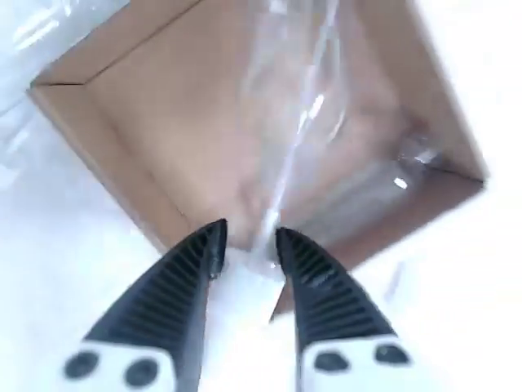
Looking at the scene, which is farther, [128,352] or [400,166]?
[400,166]

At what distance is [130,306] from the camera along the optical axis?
0.091 m

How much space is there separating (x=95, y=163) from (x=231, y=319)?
5.09 inches

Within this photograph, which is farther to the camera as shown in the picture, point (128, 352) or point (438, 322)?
point (438, 322)

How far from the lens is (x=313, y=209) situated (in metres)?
0.217

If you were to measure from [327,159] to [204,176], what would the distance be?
7.0 centimetres

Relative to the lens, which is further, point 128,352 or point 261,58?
point 261,58

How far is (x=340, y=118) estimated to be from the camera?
204 mm

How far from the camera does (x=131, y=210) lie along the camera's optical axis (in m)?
0.167

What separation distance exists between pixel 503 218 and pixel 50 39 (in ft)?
0.894

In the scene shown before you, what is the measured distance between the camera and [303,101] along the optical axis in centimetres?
20.0

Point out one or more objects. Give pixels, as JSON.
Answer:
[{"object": "clear bottle", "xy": [383, 182]}]

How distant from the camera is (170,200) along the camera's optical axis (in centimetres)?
20.9

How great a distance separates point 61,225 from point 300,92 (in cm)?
15.5

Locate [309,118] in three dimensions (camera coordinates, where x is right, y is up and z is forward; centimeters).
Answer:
(2.3, 4.3, 20.3)

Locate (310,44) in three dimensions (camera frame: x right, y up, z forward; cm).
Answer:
(2.2, 7.9, 19.3)

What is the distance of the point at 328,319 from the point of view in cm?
9.0

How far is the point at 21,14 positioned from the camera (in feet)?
0.595
